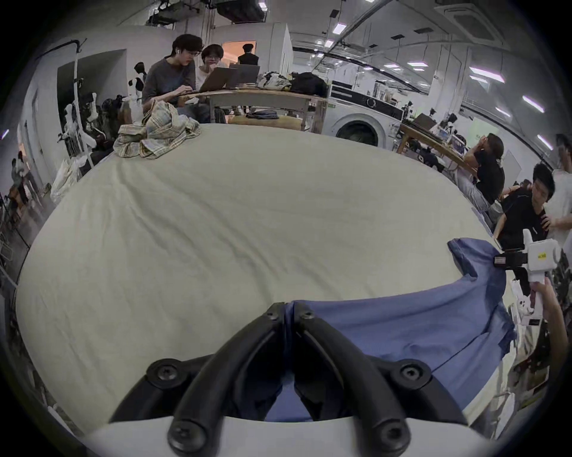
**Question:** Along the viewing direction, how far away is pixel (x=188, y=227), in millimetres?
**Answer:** 242 mm.

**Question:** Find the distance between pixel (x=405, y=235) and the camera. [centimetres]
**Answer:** 30.1 cm.

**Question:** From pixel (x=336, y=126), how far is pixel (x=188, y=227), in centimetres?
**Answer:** 118.2 cm.

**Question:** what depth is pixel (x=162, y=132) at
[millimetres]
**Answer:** 414 mm.

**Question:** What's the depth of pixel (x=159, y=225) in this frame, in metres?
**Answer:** 0.234 m.

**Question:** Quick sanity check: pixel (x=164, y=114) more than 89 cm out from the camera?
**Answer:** No.

